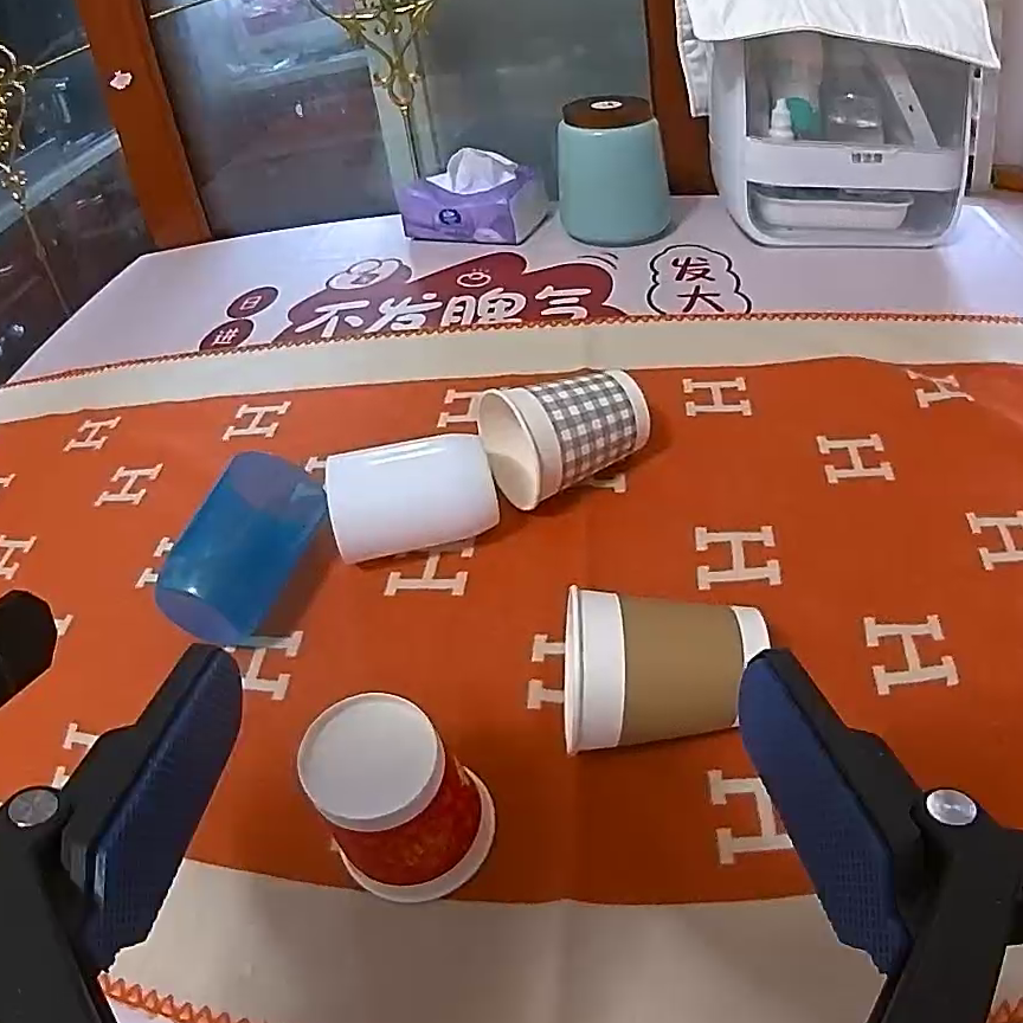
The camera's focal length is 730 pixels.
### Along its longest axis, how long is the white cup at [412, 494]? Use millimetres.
The overall length of the white cup at [412, 494] works out to 95 mm.

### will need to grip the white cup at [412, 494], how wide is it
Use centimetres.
Measured across, the white cup at [412, 494] comes to 6.5 cm.

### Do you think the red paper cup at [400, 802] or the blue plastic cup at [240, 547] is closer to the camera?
Looking at the red paper cup at [400, 802] and the blue plastic cup at [240, 547], the camera sits closer to the red paper cup.

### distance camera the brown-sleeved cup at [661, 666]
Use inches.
The distance from the camera to the brown-sleeved cup at [661, 666] is 11.3 in.

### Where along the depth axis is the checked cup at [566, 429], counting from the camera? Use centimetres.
From the lens, the checked cup at [566, 429] is about 41.3 cm away.

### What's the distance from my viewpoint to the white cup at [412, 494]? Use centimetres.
The estimated depth of the white cup at [412, 494] from the camera is 40.4 cm.

